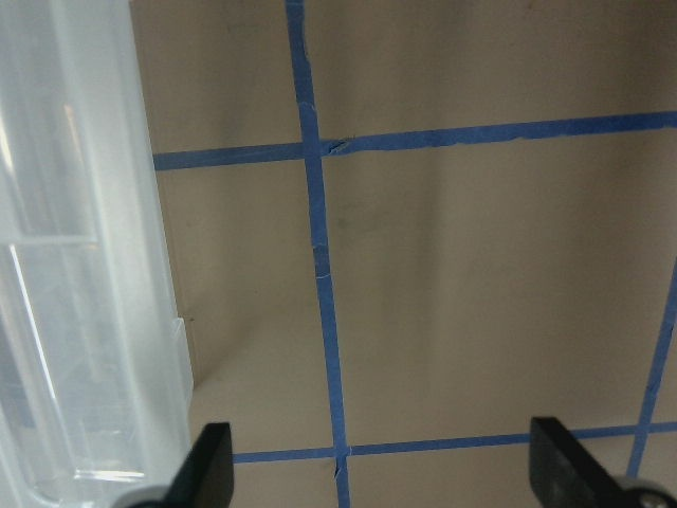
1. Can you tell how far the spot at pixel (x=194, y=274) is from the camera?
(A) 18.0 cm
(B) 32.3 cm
B
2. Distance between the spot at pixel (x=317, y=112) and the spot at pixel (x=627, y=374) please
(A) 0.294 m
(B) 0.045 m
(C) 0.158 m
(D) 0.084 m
A
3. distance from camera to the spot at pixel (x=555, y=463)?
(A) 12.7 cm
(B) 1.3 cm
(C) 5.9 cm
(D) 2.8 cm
A
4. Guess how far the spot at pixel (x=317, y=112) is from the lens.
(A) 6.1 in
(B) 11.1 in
B
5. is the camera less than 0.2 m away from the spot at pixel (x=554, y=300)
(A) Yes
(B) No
B
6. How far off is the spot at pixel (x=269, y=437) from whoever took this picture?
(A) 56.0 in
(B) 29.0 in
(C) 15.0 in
C
